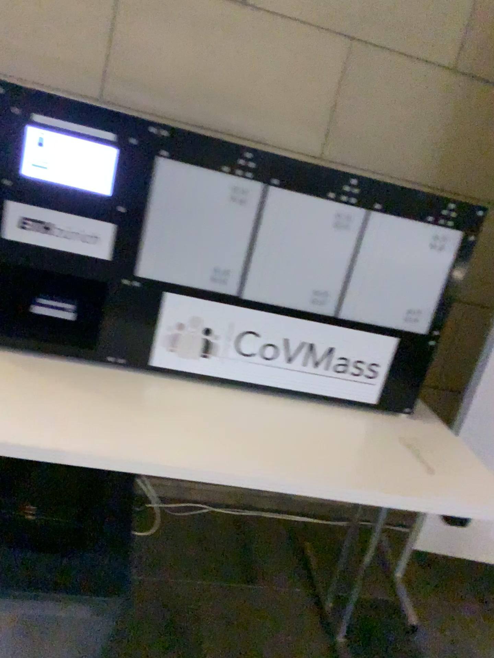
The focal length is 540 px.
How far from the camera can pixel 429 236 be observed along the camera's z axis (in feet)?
3.91

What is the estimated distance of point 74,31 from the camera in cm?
169

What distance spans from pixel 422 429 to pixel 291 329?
1.36ft

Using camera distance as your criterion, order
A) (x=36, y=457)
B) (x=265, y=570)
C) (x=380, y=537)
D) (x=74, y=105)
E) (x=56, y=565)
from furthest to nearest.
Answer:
(x=380, y=537), (x=265, y=570), (x=56, y=565), (x=74, y=105), (x=36, y=457)

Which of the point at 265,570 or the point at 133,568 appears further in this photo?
the point at 265,570

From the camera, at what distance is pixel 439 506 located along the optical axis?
38.2 inches

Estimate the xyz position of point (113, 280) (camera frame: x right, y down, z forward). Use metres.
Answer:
(-0.27, -0.09, 1.12)

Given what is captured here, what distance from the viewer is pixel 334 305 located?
3.95ft

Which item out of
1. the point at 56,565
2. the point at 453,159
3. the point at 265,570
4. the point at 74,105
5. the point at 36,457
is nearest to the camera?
the point at 36,457

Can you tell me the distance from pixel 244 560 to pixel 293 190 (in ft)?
3.99

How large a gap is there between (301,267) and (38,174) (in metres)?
0.55

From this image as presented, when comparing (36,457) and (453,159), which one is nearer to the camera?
(36,457)

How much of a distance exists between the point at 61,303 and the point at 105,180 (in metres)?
0.29

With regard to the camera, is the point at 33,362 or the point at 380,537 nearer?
the point at 33,362

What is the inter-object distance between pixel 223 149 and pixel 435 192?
3.98 feet

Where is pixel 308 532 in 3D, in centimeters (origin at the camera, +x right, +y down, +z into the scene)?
(23, 76, 196)

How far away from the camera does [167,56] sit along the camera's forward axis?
175 centimetres

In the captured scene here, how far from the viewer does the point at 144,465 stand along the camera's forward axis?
88 cm

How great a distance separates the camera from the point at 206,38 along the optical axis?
1749 millimetres

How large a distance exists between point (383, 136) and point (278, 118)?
0.39 m

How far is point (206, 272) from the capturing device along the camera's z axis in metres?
1.14

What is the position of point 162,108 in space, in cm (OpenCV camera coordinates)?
(-28, -71, 180)

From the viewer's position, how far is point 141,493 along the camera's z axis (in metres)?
1.89
